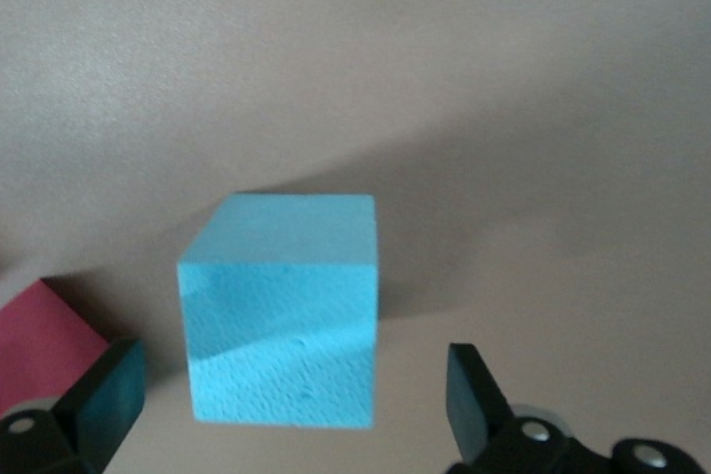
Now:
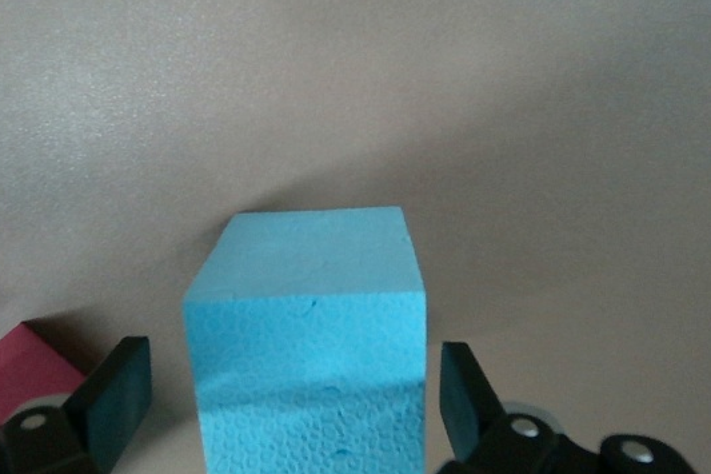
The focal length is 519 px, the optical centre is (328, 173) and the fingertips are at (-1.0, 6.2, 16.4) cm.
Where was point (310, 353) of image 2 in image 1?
[281, 311]
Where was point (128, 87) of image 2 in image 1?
[141, 79]
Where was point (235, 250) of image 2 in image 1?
[225, 224]
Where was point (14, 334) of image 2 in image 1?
[32, 289]
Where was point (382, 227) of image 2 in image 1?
[353, 212]
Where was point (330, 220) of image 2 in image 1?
[309, 204]
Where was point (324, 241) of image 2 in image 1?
[302, 220]
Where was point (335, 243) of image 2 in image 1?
[311, 222]
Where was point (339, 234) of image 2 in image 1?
[316, 215]
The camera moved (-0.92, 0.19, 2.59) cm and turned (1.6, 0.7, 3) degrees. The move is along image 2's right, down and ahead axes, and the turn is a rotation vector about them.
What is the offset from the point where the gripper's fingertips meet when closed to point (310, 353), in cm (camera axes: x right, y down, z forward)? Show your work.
In image 1: (281, 311)
Lens distortion: small
With the camera's turn undone = (281, 311) rotated by (-1.6, -0.7, -3) degrees = (282, 329)
Parallax in x = 282 - 310 = -28 px
Pixels from centre = 282 - 328 = -46 px
Depth = (focal length × move right - pixels from centre × move ahead) / parallax = (519 × (-0.92) - (-46) × 2.59) / (-28) = (-477.48 - (-119.14)) / (-28) = -358.34 / (-28) = 12.8 cm
Right of the camera = (x - centre x) × depth / focal length = (310 - 328) × 12.8 / 519 = -0.4 cm
Down from the camera = (y - centre y) × depth / focal length = (353 - 173) × 12.8 / 519 = 4.4 cm
From the fingertips = (right, down, depth) - fingertips = (-0.4, 4.4, 12.8) - (-1.0, 6.2, 16.4) = (0.6, -1.8, -3.6) cm
Is that point where the fingertips would close? no
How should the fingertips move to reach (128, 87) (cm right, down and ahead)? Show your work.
In image 1: (141, 79)
Lens distortion: small
With the camera's turn undone = (141, 79) rotated by (-1.6, -0.7, -3) degrees = (130, 104)
Parallax in y = 104 - 87 = 17 px
Pixels from centre = 104 - 173 = -69 px
Depth = (focal length × move down - pixels from centre × move ahead) / parallax = (519 × 0.19 - (-69) × 2.59) / 17 = (98.61 - (-178.71)) / 17 = 277.32 / 17 = 16.3 cm
Right of the camera = (x - centre x) × depth / focal length = (128 - 328) × 16.3 / 519 = -6.3 cm
Down from the camera = (y - centre y) × depth / focal length = (87 - 173) × 16.3 / 519 = -2.7 cm
From the fingertips = (right, down, depth) - fingertips = (-6.3, -2.7, 16.3) - (-1.0, 6.2, 16.4) = (-5.3, -8.9, -0.1) cm
Is that point where the fingertips would close? no
